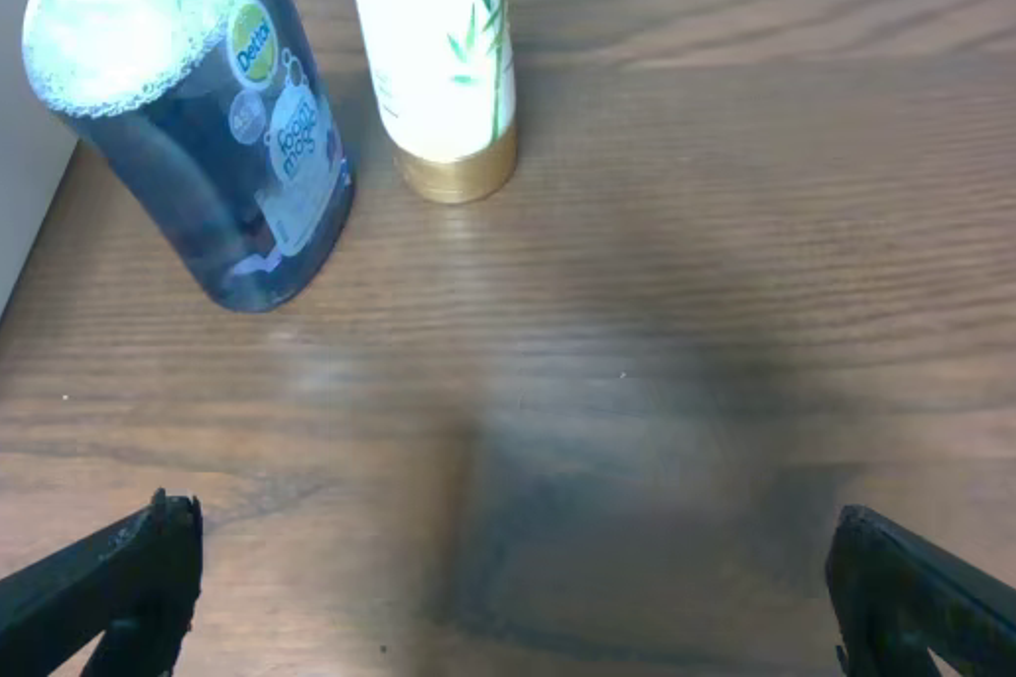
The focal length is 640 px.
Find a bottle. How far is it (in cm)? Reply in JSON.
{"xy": [170, 65], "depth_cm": 15.1}
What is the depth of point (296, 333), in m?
0.218
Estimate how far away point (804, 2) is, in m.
0.295
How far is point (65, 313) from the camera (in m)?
0.226
